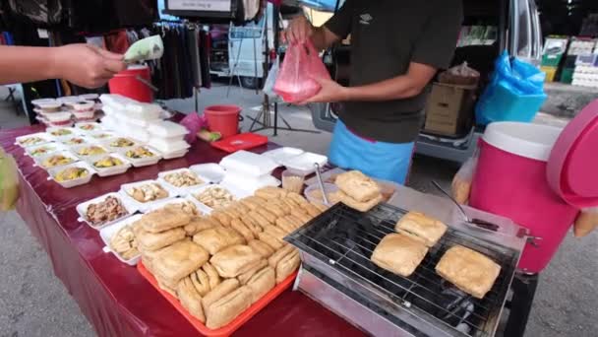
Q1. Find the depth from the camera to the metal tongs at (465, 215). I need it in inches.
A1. 35

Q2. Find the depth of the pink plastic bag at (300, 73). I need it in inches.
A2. 45

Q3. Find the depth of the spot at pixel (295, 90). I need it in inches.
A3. 45

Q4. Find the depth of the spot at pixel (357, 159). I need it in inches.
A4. 58

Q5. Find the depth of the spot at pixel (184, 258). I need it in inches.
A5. 29

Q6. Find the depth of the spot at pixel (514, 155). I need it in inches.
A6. 32

